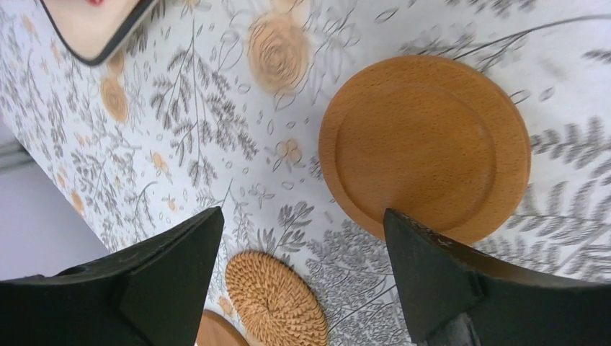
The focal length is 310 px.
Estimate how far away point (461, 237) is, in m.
0.13
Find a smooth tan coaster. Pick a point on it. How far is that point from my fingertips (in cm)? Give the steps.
Where the fingertips would meet: pixel (302, 215), depth ~ 14.9 cm
Smooth tan coaster: pixel (425, 148), depth ~ 13.1 cm
Ahead = object depth - fingertip depth = 13.1 - 14.9 = -1.8 cm
Right of the fingertips ~ 5.2 cm
Down from the fingertips ~ -3.1 cm
Straight-line distance = sqrt(ahead**2 + right**2 + down**2) = sqrt((-1.8)**2 + 5.2**2 + (-3.1)**2) = 6.3 cm
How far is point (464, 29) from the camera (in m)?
0.11
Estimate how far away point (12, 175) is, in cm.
50.2
